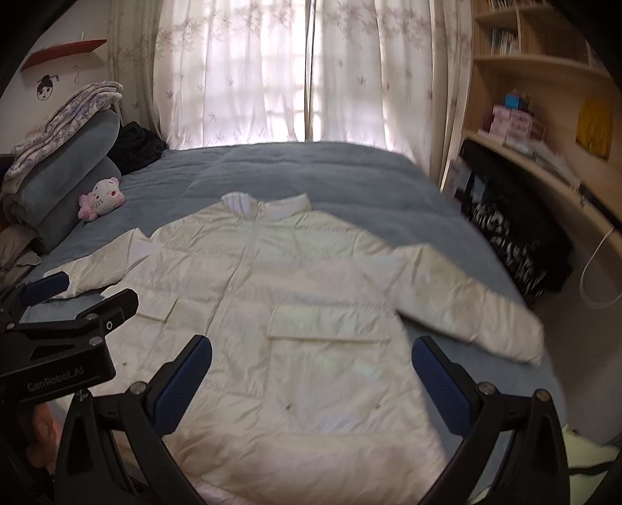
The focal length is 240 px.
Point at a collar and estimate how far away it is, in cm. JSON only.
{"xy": [240, 204], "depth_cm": 55.8}
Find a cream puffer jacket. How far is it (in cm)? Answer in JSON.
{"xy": [307, 407], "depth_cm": 24.4}
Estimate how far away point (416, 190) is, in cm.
77.2
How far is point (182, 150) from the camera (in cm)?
122.4
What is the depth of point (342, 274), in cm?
42.6
